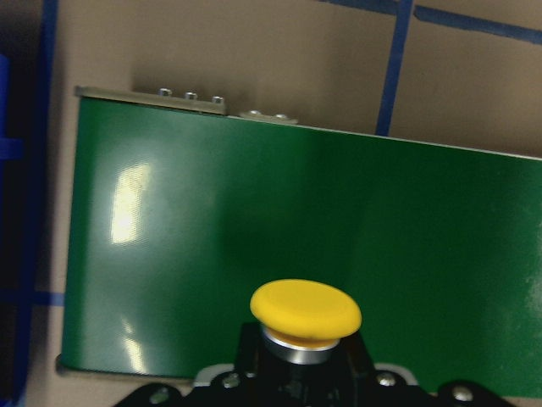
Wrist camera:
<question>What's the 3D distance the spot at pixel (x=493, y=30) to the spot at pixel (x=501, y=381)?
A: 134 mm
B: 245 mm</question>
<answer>B</answer>
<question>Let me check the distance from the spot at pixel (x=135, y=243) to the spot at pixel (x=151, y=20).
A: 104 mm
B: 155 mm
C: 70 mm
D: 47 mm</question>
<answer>B</answer>
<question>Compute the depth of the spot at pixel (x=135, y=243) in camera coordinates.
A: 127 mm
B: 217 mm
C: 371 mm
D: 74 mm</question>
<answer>B</answer>
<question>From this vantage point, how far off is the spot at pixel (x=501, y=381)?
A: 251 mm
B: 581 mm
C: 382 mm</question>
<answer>A</answer>
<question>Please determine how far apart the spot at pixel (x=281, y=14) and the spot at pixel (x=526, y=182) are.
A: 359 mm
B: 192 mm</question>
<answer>B</answer>
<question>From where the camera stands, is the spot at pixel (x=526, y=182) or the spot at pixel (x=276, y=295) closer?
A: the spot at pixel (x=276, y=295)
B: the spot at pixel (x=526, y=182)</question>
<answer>A</answer>
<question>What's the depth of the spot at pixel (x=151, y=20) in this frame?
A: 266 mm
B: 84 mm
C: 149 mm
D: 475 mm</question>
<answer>A</answer>
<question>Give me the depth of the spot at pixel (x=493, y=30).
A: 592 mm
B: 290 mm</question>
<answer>B</answer>
